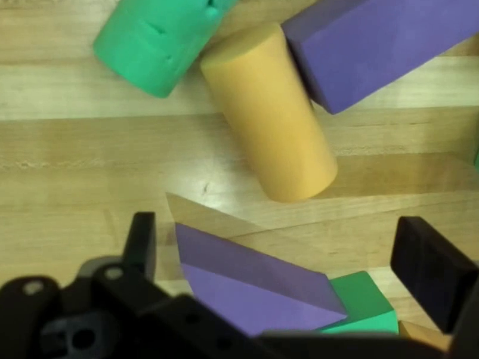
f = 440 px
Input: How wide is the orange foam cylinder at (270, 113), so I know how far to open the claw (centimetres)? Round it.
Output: 4
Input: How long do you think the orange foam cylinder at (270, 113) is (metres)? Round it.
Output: 0.08
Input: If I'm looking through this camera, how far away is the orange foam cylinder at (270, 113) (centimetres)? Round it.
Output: 18
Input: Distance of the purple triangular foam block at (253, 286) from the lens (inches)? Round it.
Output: 9
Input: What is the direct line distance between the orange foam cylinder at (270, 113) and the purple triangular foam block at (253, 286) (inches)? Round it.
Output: 4
